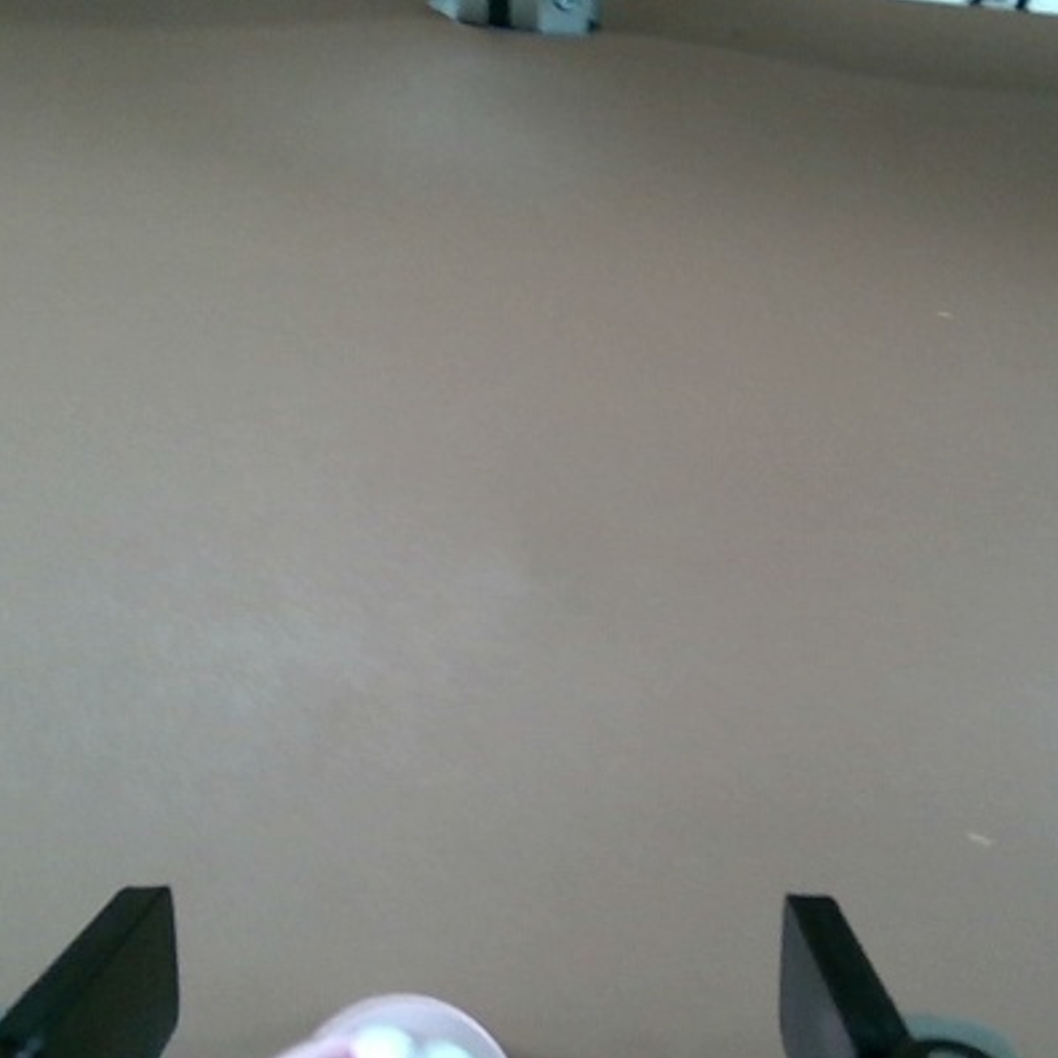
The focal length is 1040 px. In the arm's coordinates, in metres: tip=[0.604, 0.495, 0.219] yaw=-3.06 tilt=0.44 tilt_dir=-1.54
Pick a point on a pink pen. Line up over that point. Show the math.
Pink pen: pixel (383, 1056)
Spot straight below the gripper: (511, 901)
Error right in the picture: about -0.030 m
Error up in the picture: about -0.034 m
Picture right, in the arm's axes = (cos(yaw), sin(yaw)) = (cos(-3.06), sin(-3.06)) = (-0.997, -0.082)
Picture up, in the arm's axes = (-sin(yaw), cos(yaw)) = (0.082, -0.997)
Move = error right * picture right + error up * picture up = -0.030 * (-0.997, -0.082) + (-0.034) * (0.082, -0.997) = (0.027, 0.036) m
Goal = tip + move = (0.604, 0.495) + (0.027, 0.036) = (0.631, 0.531) m
Length of the move = sqrt(0.027^2 + 0.036^2) = 0.045 m
Lined up before moving (within 0.02 m)? 0.045 >= 0.02, so no
